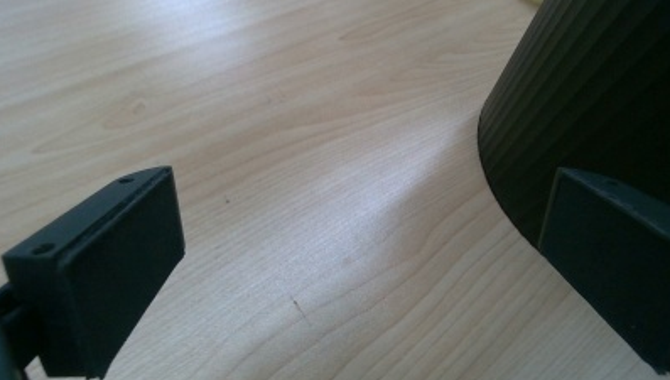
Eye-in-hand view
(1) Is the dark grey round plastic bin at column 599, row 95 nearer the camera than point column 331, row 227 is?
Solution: yes
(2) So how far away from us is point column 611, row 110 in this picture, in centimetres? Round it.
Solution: In this image, the depth of point column 611, row 110 is roughly 15 centimetres.
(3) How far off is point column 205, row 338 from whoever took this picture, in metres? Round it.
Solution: The distance between the lens and point column 205, row 338 is 0.18 metres.
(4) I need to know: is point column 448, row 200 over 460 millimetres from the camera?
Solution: no
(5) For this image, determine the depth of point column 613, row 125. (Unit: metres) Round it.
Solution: Measured from the camera, point column 613, row 125 is 0.15 metres away.
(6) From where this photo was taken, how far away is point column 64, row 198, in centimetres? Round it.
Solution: Seen from the camera, point column 64, row 198 lies at a depth of 20 centimetres.
